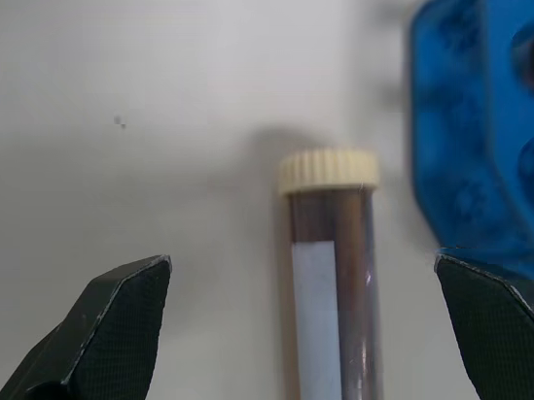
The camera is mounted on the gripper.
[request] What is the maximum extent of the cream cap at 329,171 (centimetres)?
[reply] In the real world, the longest dimension of the cream cap at 329,171 is about 3.5 centimeters.
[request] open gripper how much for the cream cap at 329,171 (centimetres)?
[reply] The cream cap at 329,171 has a width of 1.4 centimeters.
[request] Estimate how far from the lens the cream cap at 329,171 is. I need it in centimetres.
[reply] In camera coordinates, the cream cap at 329,171 has a depth of 13.0 centimeters.
